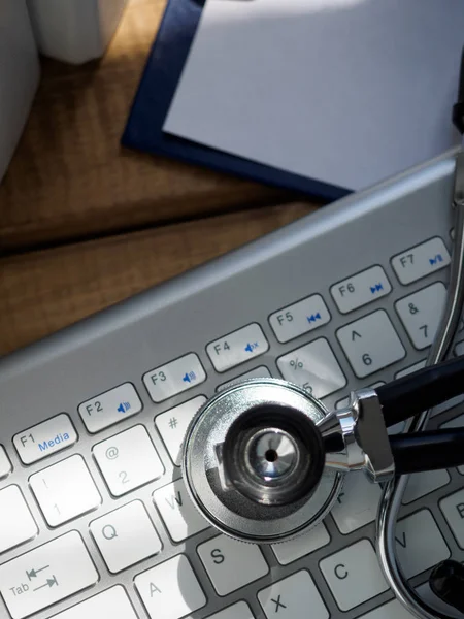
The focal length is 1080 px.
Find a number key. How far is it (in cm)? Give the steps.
Position in the image: (128, 460)
Endpoints: (103, 475), (154, 447)
Span in the image = √((154 - 103)² + (475 - 447)²) = 58 px
Physical span ≈ 1.6 cm
Depth = focal length · physical span / span in the image = 1080 · 1.6 / 58 = 29.8 cm
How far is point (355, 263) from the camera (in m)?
0.317
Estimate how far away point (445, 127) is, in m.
0.356
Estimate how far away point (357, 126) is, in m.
0.355
